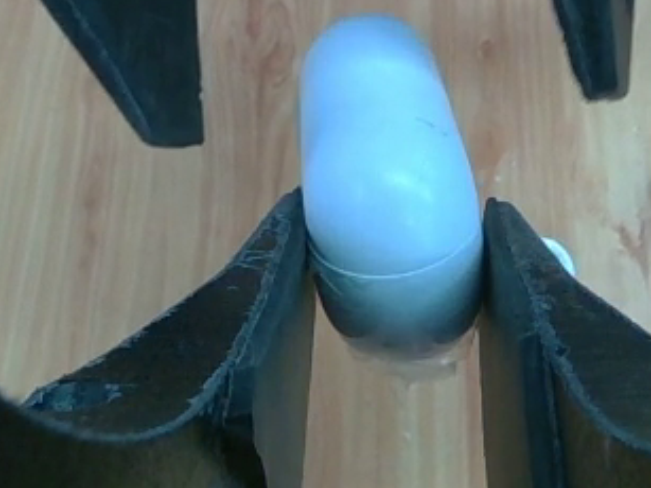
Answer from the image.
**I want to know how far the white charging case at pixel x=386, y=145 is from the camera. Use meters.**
Approx. 0.124 meters

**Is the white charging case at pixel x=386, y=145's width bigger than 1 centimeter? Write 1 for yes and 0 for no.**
1

